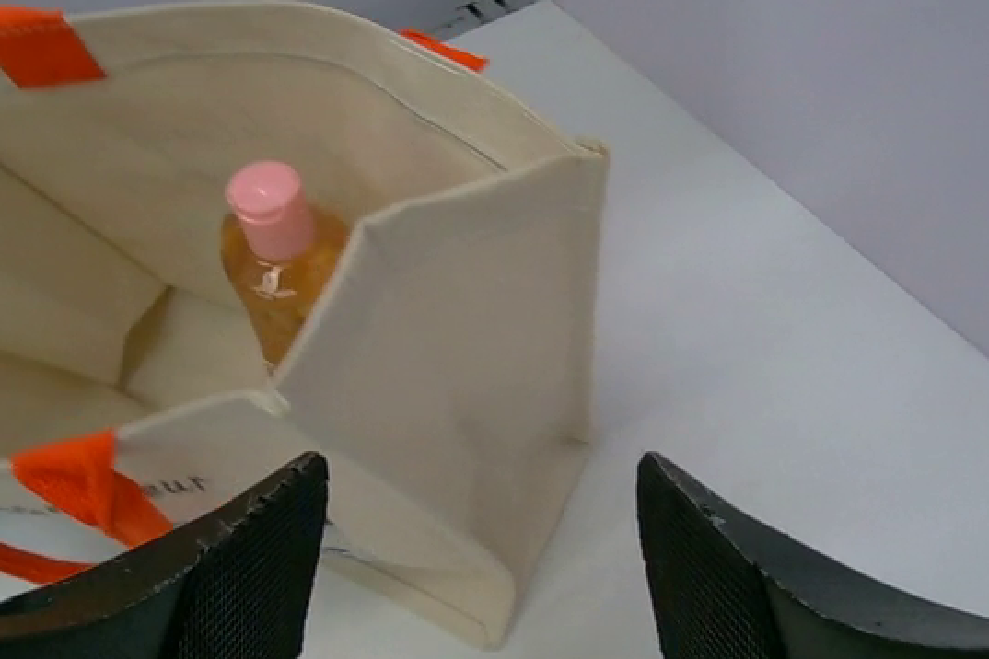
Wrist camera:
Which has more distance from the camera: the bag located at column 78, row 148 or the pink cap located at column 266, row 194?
The bag, it's more distant.
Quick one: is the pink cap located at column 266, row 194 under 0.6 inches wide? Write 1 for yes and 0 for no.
0
